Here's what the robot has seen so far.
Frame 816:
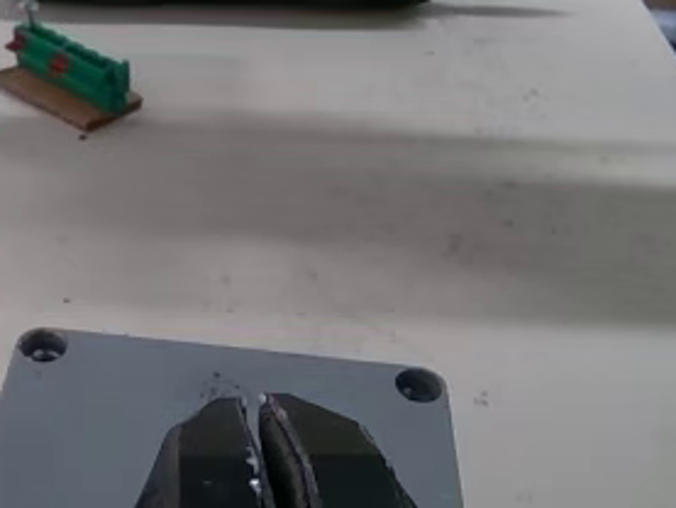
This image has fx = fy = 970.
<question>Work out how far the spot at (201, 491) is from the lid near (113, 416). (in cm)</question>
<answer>It comes to 6.9 cm.</answer>
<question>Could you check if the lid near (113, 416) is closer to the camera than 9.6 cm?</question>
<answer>no</answer>
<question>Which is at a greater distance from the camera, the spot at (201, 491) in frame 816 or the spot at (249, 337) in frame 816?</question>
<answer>The spot at (249, 337) in frame 816, by depth.</answer>
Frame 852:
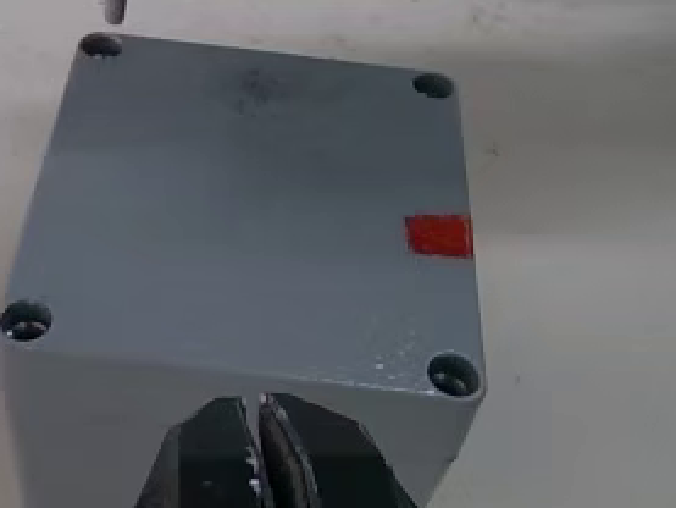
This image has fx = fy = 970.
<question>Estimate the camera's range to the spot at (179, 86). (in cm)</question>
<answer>Roughly 17.1 cm.</answer>
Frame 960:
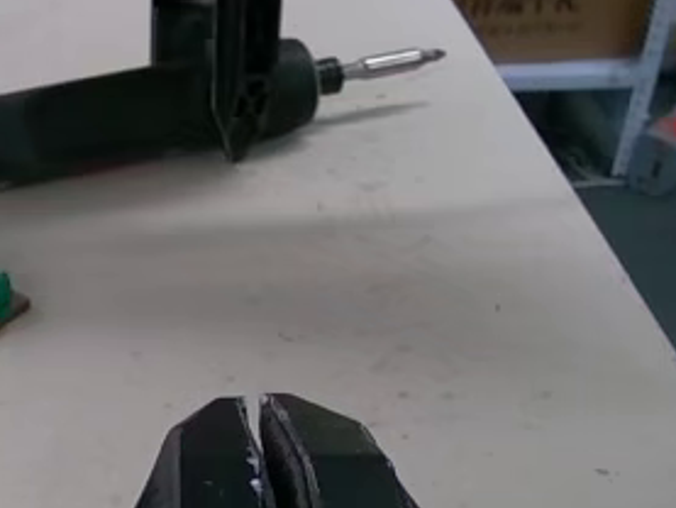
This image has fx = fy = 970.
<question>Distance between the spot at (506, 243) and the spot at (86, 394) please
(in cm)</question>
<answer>About 15.8 cm, straight-line.</answer>
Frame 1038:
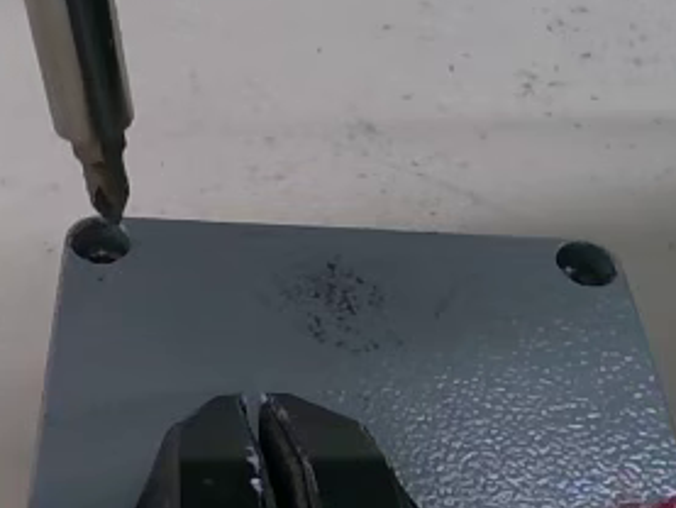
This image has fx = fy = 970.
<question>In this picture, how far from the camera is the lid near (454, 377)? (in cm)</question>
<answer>It's 11.3 cm away.</answer>
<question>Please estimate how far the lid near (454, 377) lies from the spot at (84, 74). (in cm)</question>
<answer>The distance is about 5.3 cm.</answer>
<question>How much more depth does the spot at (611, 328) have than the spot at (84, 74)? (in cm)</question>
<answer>I'd say 2.1 cm.</answer>
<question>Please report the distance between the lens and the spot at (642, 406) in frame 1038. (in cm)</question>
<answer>11.5 cm, roughly.</answer>
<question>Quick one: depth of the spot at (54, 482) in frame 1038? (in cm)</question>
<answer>The depth is 9.4 cm.</answer>
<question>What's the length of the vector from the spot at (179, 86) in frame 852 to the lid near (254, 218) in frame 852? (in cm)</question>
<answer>3.2 cm</answer>
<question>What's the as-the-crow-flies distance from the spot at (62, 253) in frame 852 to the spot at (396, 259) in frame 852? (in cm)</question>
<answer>Looks like 5.1 cm.</answer>
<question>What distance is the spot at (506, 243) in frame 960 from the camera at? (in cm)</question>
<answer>The spot at (506, 243) in frame 960 sits about 34.9 cm away.</answer>
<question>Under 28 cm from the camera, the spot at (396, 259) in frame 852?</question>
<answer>yes</answer>
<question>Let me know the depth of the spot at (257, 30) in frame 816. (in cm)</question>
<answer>Around 35.8 cm.</answer>
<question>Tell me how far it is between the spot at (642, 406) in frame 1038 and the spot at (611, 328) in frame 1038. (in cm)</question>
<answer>I'd say 1.1 cm.</answer>
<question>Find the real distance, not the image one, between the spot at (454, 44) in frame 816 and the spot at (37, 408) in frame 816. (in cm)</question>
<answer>It comes to 27.0 cm.</answer>
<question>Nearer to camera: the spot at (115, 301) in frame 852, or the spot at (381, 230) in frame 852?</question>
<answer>The spot at (115, 301) in frame 852 is closer.</answer>
